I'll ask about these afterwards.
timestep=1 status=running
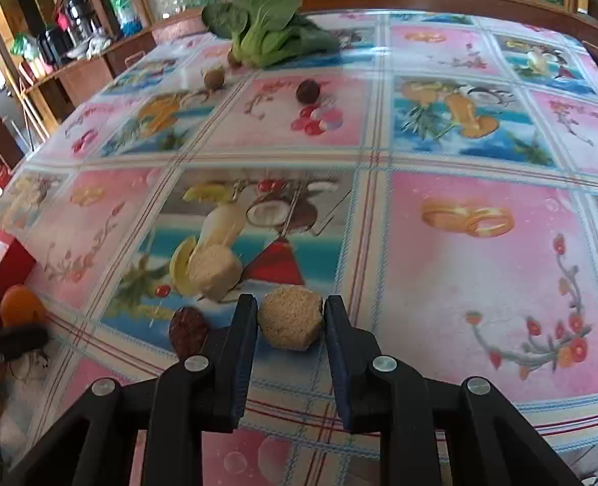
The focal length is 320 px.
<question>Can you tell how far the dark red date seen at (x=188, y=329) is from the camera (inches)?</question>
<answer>5.0 inches</answer>
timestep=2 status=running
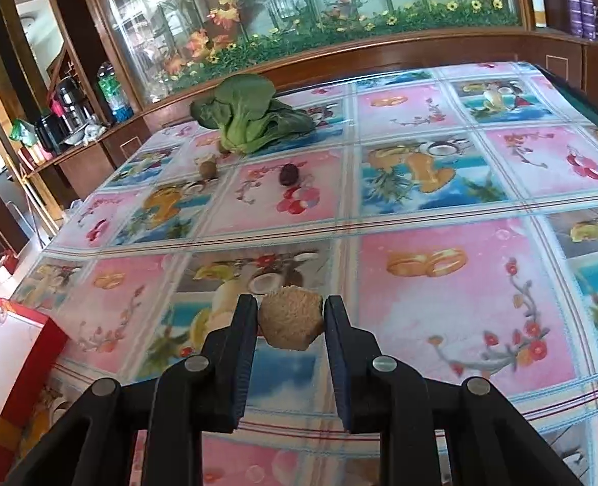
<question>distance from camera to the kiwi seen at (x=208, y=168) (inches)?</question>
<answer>14.5 inches</answer>
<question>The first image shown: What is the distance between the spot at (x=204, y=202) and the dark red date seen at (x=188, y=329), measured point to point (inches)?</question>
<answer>3.6 inches</answer>
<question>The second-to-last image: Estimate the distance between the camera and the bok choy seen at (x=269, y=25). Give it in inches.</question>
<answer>10.9 inches</answer>
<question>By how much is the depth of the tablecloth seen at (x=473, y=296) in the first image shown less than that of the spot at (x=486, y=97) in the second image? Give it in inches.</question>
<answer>8.4 inches</answer>
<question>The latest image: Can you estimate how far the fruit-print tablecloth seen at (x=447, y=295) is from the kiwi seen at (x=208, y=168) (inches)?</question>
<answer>12.1 inches</answer>
